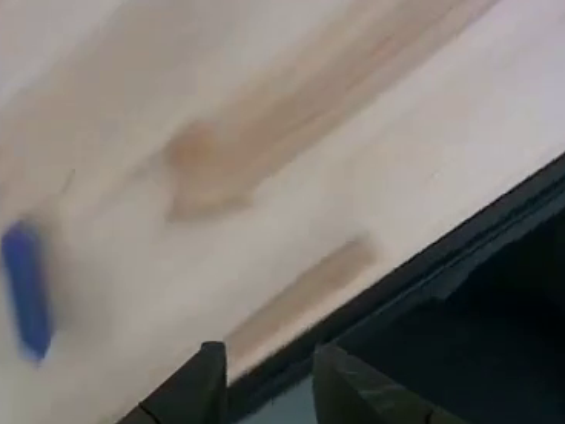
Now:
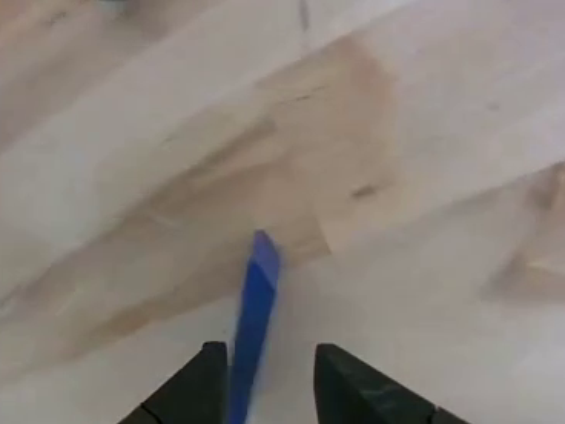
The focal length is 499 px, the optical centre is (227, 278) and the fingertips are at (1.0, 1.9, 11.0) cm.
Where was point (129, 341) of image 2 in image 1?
out of view
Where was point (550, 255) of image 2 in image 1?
[195, 190]
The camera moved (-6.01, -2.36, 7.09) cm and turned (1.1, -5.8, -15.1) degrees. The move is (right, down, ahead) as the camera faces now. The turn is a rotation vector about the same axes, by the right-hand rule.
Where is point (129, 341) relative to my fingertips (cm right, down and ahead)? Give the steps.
Match in image 1: out of view, so can't triangulate
Depth ≈ 13.9 cm
Right of the camera = (x - centre x) × depth / focal length = (129 - 227) × 13.9 / 499 = -2.7 cm
Down from the camera = (y - centre y) × depth / focal length = (341 - 278) × 13.9 / 499 = 1.8 cm
From the fingertips = (right, down, depth) - fingertips = (-2.7, 1.8, 13.9) - (1.0, 1.9, 11.0) = (-3.7, -0.1, 2.9) cm
If I closed now, would that point be between the fingertips? no
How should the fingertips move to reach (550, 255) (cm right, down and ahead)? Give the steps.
Match in image 1: (195, 190)
Lens distortion: small
Corrected for the turn = (195, 190) rotated by (-1.1, 5.8, 15.1) degrees = (268, 201)
Shift in x = 268 - 550 = -282 px
Pixels from centre = 268 - 227 = 41 px
Depth = (focal length × move right - pixels from centre × move ahead) / shift = (499 × (-6.01) - 41 × 7.09) / (-282) = (-2998.99 - 290.69) / (-282) = -3289.68 / (-282) = 11.7 cm
Right of the camera = (x - centre x) × depth / focal length = (550 - 227) × 11.7 / 499 = 7.6 cm
Down from the camera = (y - centre y) × depth / focal length = (255 - 278) × 11.7 / 499 = -0.5 cm
From the fingertips = (right, down, depth) - fingertips = (7.6, -0.5, 11.7) - (1.0, 1.9, 11.0) = (6.6, -2.4, 0.7) cm
If I closed now, would that point be between the fingertips? no
